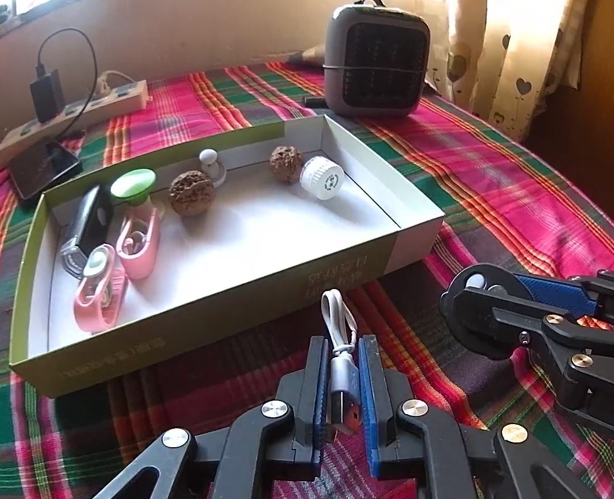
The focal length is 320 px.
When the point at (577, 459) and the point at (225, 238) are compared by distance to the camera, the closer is the point at (577, 459).
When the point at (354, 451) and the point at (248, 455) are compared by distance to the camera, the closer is the point at (248, 455).
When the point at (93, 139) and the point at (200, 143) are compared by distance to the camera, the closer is the point at (200, 143).
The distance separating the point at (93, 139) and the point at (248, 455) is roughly 39 centimetres.
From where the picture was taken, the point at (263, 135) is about 25 centimetres away.
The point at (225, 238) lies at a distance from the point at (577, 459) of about 25 centimetres.
